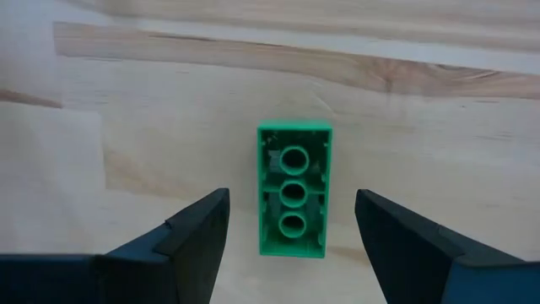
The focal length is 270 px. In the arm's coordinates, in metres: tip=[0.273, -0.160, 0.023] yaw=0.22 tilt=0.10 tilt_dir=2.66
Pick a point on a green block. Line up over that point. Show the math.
Green block: at (293, 142)
Going straight down, the gripper lands at: (296, 184)
Error right in the picture ≈ -0.002 m
Error up in the picture ≈ 0.020 m
Picture right, in the arm's axes = (cos(yaw), sin(yaw)) = (cos(0.22), sin(0.22)) = (0.976, 0.218)
Picture up, in the arm's axes = (-sin(yaw), cos(yaw)) = (-0.218, 0.976)
Move = error right × picture right + error up × picture up = -0.002 × (0.976, 0.218) + 0.020 × (-0.218, 0.976) = (-0.006, 0.019) m
Target = tip + move = (0.273, -0.160) + (-0.006, 0.019) = (0.267, -0.141) m
Distance to move = √((-0.006)² + 0.019²) = 0.01992 m
Lined up before moving (within 0.02 m)? 0.01992 < 0.02, so yes
